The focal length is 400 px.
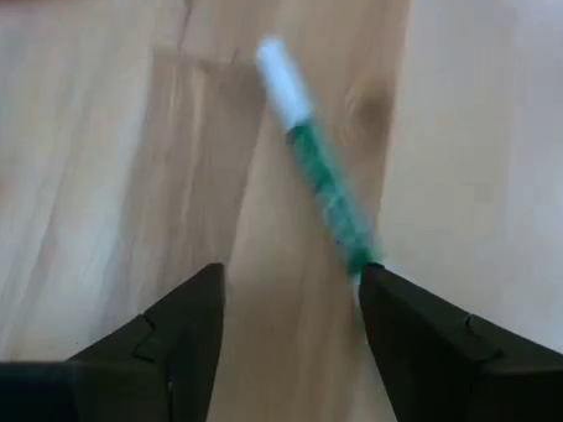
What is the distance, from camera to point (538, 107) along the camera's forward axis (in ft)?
0.50

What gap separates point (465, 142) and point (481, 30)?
0.05m

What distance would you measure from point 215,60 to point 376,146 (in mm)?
61

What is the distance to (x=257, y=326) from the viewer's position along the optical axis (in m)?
0.12

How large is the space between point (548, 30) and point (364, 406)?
156 millimetres

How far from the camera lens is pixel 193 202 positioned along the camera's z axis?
0.12m

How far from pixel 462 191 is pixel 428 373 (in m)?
0.08

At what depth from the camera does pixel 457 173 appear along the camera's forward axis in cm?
13.9

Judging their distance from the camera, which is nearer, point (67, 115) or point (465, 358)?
point (465, 358)

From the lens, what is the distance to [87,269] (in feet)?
0.36

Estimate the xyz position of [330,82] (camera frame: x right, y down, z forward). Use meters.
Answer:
(0.017, -0.044, 0.138)

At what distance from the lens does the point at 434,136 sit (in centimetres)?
14.0

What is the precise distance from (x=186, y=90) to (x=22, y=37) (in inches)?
2.11

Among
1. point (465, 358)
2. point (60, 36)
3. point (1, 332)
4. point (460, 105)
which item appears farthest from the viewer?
point (460, 105)

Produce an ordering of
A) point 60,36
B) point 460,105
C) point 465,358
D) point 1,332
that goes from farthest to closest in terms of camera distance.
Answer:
point 460,105 → point 60,36 → point 1,332 → point 465,358

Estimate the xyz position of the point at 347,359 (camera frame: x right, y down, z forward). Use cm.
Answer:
(1.9, 4.4, 11.8)

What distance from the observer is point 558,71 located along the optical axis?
0.514ft

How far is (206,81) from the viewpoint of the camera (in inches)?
5.09

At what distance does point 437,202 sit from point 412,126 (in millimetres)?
27

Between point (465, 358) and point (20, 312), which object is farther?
point (20, 312)

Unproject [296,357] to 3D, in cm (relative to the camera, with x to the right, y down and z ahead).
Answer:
(0.4, 4.2, 11.5)

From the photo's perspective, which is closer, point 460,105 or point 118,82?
point 118,82

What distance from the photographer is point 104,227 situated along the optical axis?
11.3 centimetres
